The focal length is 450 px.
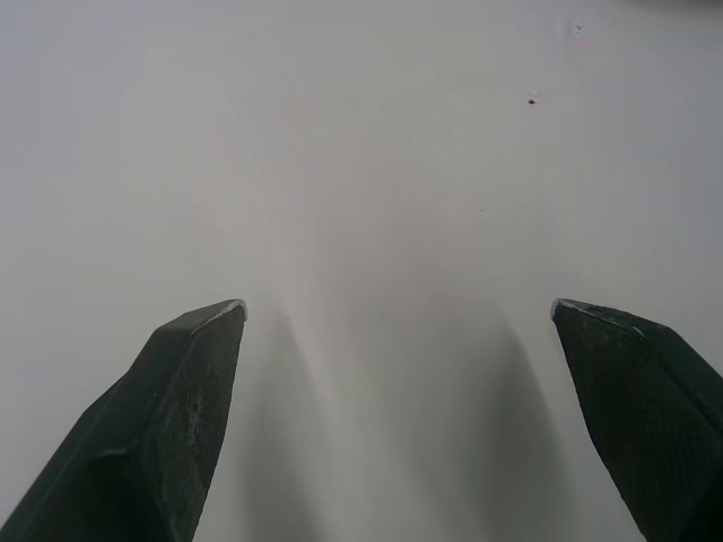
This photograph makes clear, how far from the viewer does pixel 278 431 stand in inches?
4.22

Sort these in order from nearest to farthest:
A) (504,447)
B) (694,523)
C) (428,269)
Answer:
(694,523) < (504,447) < (428,269)

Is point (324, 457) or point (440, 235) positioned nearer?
point (324, 457)

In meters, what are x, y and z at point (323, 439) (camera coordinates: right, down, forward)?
(-0.009, 0.040, 0.106)

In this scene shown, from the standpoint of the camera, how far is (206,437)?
0.247 feet

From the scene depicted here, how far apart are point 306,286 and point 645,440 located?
0.273 ft

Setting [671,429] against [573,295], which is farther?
[573,295]

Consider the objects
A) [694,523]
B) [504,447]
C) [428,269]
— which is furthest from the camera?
[428,269]

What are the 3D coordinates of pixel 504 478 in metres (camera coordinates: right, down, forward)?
(0.032, 0.047, 0.100)

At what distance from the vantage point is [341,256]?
0.126 m

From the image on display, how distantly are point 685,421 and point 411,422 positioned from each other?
0.193 feet

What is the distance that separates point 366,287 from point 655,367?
71mm

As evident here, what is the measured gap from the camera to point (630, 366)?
72mm

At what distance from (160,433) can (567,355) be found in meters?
0.078

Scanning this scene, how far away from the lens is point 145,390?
0.203 feet

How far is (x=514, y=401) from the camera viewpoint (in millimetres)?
107

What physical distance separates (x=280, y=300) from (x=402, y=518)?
0.061 metres

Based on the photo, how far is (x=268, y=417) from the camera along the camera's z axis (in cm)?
10.9

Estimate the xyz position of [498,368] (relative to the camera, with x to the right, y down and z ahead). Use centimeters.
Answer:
(3.4, 2.4, 11.1)

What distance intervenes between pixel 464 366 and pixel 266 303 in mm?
55

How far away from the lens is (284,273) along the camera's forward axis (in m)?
0.125

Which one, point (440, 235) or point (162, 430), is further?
point (440, 235)

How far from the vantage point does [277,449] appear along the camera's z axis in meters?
0.106
